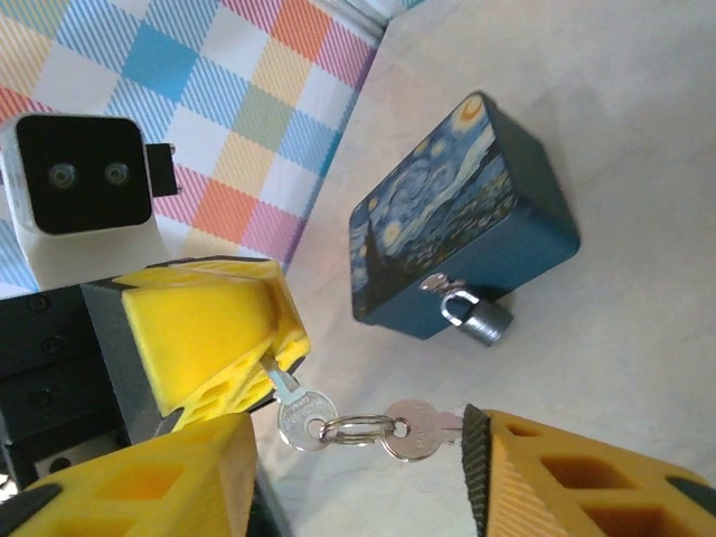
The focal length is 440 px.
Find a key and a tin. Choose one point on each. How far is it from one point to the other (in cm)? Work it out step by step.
Key: pixel (293, 413), depth ≈ 11.6 cm
Tin: pixel (448, 214), depth ≈ 31.1 cm
Gap in the image plane ≈ 11.3 cm
Depth gap = 31.1 − 11.6 = 19.5 cm
Total distance = √(gap in the image plane² + depth gap²) = √(11.3² + 19.5²) = 22.5 cm
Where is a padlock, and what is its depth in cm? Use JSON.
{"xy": [480, 319], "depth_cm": 32.1}
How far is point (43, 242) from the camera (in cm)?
15.2
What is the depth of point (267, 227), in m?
0.796
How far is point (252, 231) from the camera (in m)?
0.785
